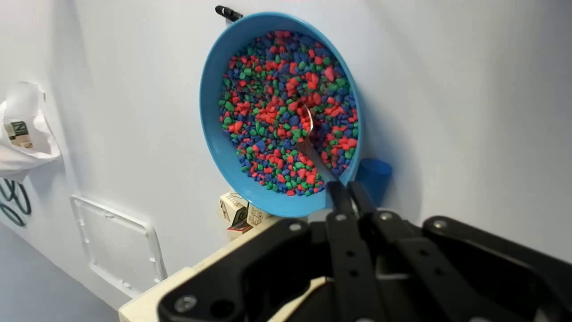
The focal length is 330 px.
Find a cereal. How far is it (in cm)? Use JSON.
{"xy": [268, 129], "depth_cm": 32.9}
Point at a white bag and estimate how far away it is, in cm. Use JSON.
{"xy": [31, 148], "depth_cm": 79.2}
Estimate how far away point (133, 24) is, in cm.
46.9
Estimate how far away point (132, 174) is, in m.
0.609
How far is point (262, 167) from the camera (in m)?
0.342
